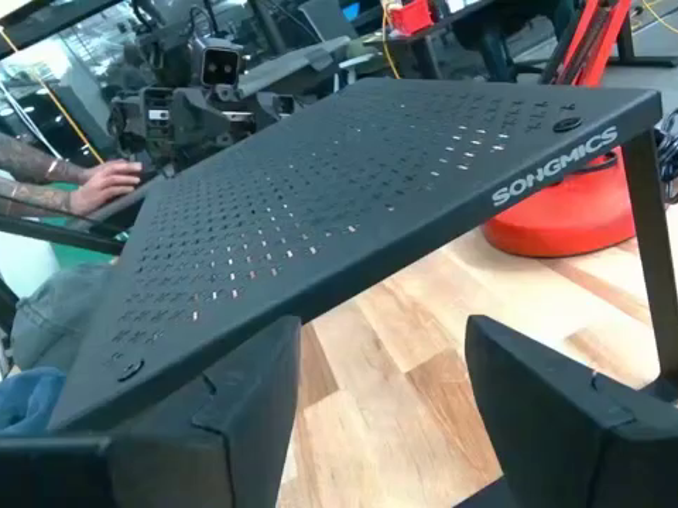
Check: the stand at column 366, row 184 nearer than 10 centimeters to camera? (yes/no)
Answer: No
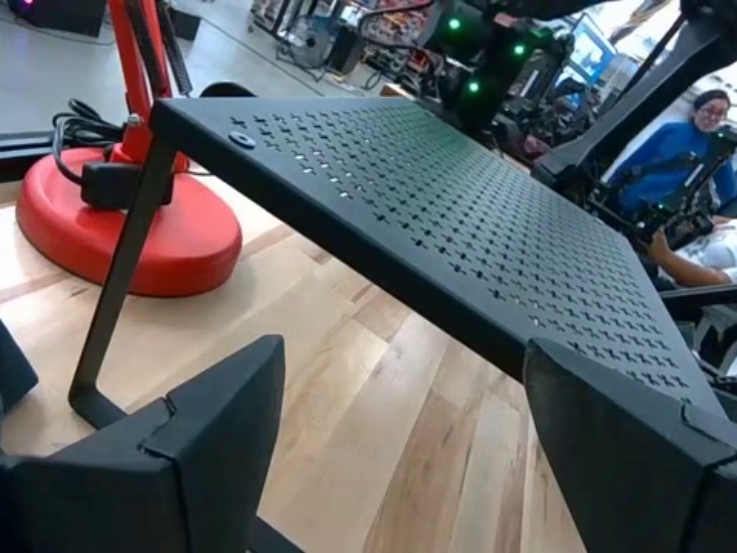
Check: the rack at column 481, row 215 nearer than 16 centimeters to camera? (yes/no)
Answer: No
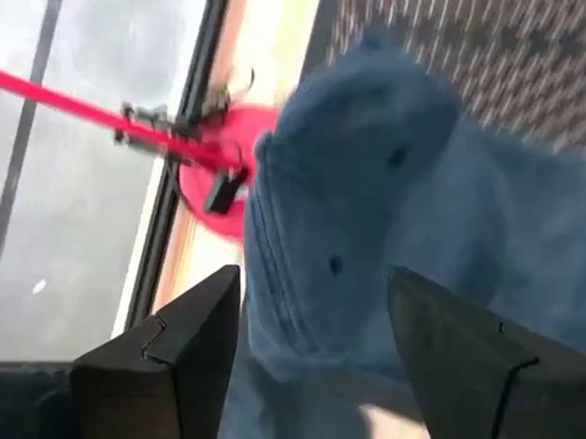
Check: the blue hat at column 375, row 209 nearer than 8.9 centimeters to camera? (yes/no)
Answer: No
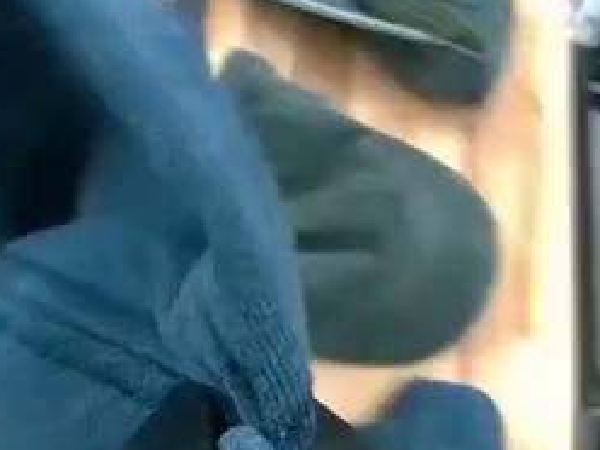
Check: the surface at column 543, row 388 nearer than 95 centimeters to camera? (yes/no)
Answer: Yes
